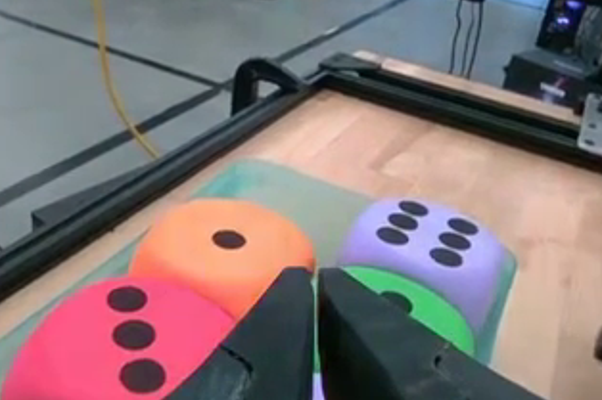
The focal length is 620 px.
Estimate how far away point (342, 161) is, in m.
0.584
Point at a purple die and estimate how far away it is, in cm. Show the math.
Pixel: (415, 240)
Opposite edges: (358, 218), (497, 287)
Apparent size = √((497 - 358)² + (287 - 218)²) = 155 px
Real size ≈ 7.9 cm
Depth = focal length × real size / apparent size = 620 × 7.9 / 155 = 31.6 cm
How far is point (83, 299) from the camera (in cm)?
26.5
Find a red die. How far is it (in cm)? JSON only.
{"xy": [121, 343], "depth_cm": 24.7}
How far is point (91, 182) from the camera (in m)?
2.161
